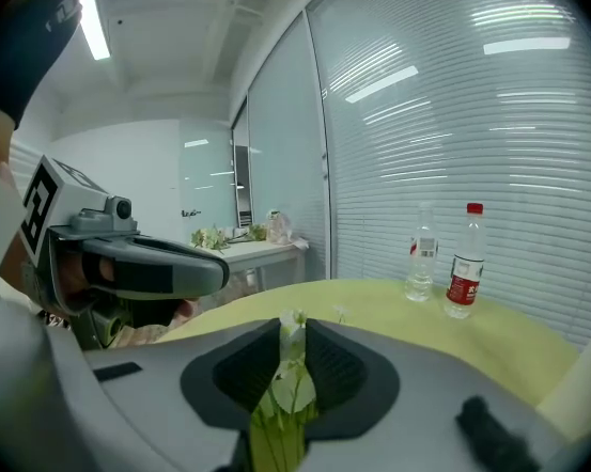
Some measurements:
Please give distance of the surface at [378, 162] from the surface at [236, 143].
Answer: 252.0 centimetres
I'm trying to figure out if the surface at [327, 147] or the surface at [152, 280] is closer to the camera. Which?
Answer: The surface at [152, 280]
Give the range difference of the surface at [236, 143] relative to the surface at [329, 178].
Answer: 159.8 centimetres
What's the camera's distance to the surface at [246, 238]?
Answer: 98.1 centimetres
